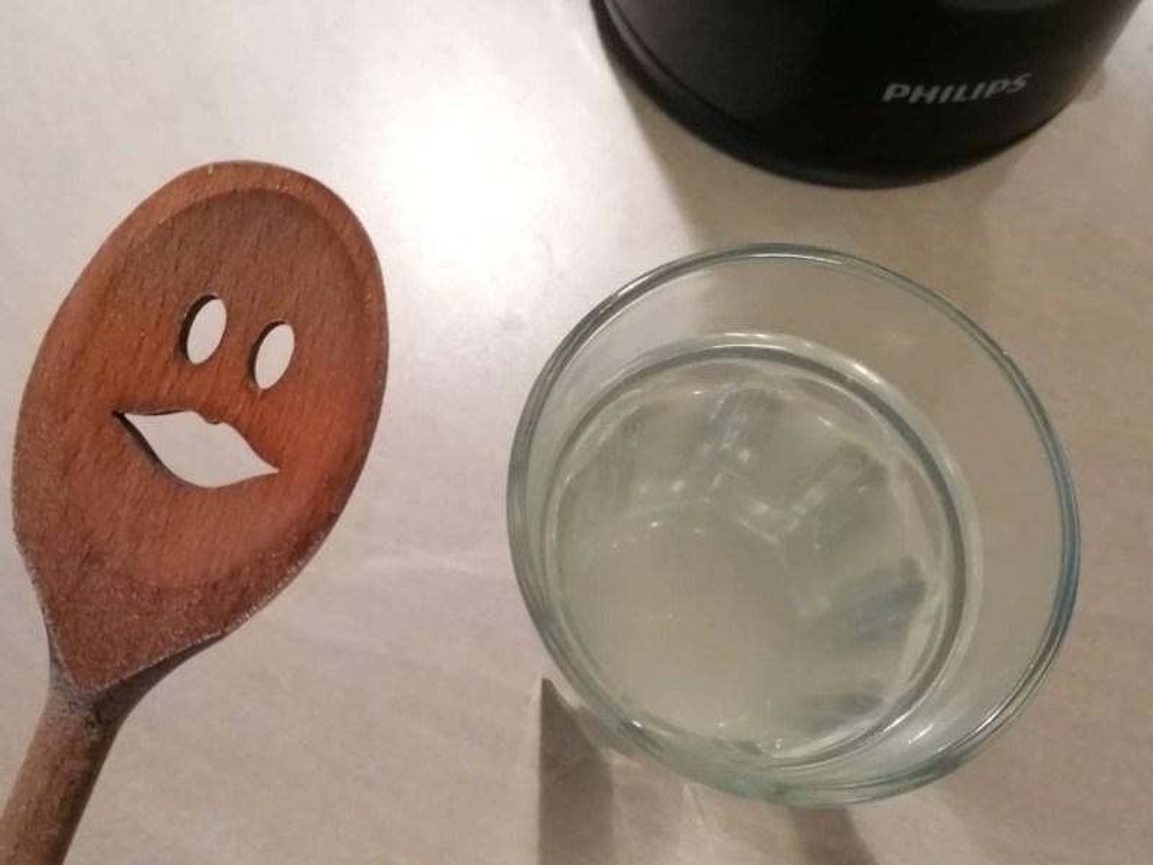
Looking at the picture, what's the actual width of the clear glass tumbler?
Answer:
That'd be about 8.3 centimeters.
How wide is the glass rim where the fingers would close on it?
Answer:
Around 8.1 centimeters across.
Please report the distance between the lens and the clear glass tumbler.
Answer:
Around 29.2 centimeters.
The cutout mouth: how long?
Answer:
Looks like 2.7 centimeters.
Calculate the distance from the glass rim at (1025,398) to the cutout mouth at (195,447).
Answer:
roughly 12.8 centimeters
